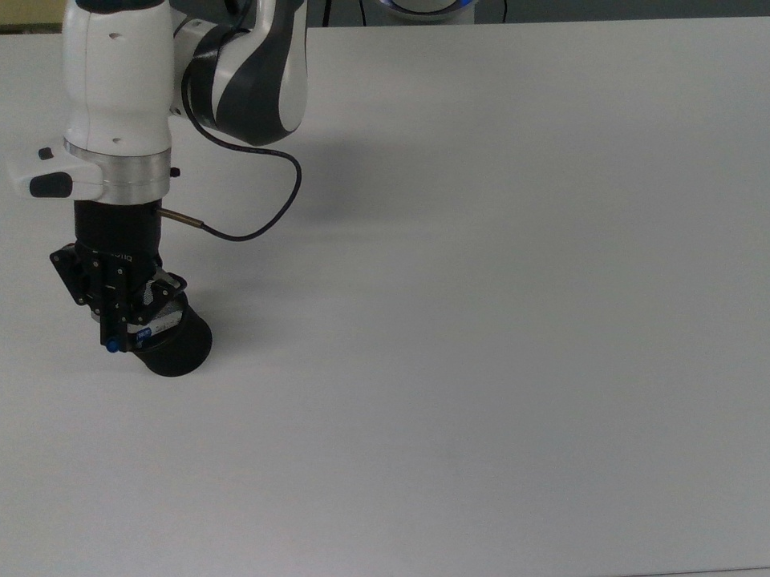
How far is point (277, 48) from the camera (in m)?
0.648
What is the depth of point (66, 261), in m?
0.705
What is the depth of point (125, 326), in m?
0.728
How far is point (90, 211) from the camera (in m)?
0.639
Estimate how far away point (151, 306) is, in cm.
70.6
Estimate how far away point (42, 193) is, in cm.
60.2
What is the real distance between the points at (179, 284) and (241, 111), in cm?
18.5
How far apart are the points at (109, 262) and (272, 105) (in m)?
0.224
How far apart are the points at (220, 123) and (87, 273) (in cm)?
21.4
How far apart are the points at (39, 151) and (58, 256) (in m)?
0.124
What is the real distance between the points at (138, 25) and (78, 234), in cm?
20.8
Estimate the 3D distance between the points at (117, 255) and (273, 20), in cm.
26.0
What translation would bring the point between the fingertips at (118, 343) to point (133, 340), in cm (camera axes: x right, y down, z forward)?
2.2, -0.3, -1.2
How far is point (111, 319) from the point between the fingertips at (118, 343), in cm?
3.0
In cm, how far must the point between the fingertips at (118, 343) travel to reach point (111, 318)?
3.1
